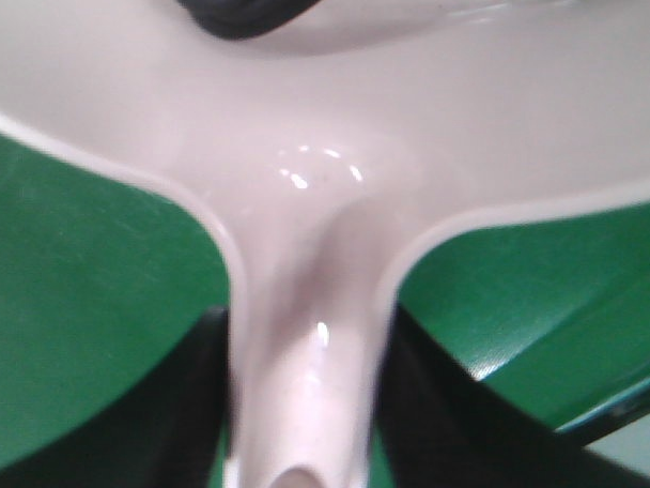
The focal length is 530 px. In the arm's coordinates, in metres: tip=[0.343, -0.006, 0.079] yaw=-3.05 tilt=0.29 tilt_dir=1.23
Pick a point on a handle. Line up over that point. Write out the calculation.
Handle: pixel (305, 370)
Going straight down, the gripper lands at: (301, 339)
Error right in the picture ~ 0.003 m
Error up in the picture ~ 0.007 m, ignoring height (the point only appears below the landing spot because of the viewpoint)
Picture right, in the arm's axes = (cos(yaw), sin(yaw)) = (cos(-3.05), sin(-3.05)) = (-0.996, -0.091)
Picture up, in the arm's axes = (-sin(yaw), cos(yaw)) = (0.091, -0.996)
Move = error right * picture right + error up * picture up = 0.003 * (-0.996, -0.091) + 0.007 * (0.091, -0.996) = (-0.002, -0.007) m
New position = tip + move = (0.343, -0.006) + (-0.002, -0.007) = (0.341, -0.013) m
Length of the move = sqrt((-0.002)**2 + (-0.007)**2) = 0.007 m
Lined up before moving (within 0.02 m)? 0.007 < 0.02, so yes
